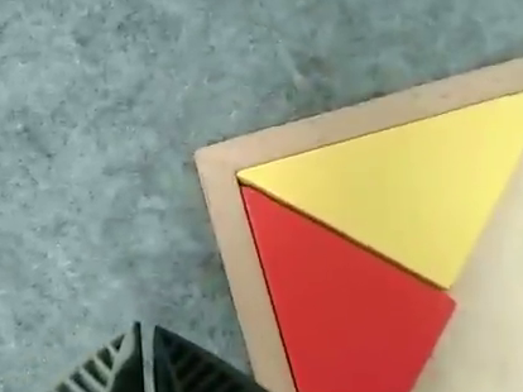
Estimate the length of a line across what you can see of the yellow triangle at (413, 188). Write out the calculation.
Real size ≈ 4.8 cm
Edge pixels: (397, 127), (441, 286)
Apparent size = √((441 - 397)² + (286 - 127)²) = 165 px
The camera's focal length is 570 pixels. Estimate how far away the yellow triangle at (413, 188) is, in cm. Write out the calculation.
Distance from the camera = focal length · real size / apparent size = 570 · 4.8 / 165 = 16.6 cm
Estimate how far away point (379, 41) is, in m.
0.177
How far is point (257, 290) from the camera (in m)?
0.167
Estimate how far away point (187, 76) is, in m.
0.178
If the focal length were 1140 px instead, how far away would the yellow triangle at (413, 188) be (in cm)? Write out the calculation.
Distance from the camera = focal length · real size / apparent size = 1140 · 4.8 / 165 = 33.2 cm
